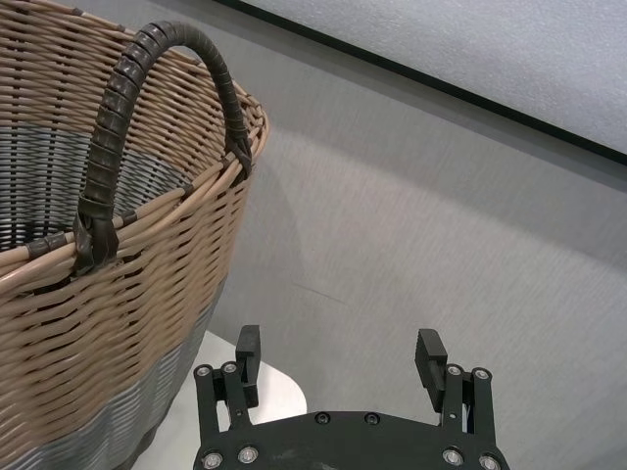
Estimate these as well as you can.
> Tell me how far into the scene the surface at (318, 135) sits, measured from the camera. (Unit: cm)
Looking through the camera, the surface at (318, 135) is about 53.8 centimetres away.
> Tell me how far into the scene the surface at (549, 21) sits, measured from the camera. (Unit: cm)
Looking through the camera, the surface at (549, 21) is about 41.6 centimetres away.
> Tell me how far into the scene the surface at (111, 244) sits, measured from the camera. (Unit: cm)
Looking through the camera, the surface at (111, 244) is about 16.3 centimetres away.
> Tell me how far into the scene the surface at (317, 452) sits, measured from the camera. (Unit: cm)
Looking through the camera, the surface at (317, 452) is about 10.4 centimetres away.
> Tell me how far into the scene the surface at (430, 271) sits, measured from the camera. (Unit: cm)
Looking through the camera, the surface at (430, 271) is about 58.7 centimetres away.
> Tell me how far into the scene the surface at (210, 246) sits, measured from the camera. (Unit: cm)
Looking through the camera, the surface at (210, 246) is about 27.4 centimetres away.
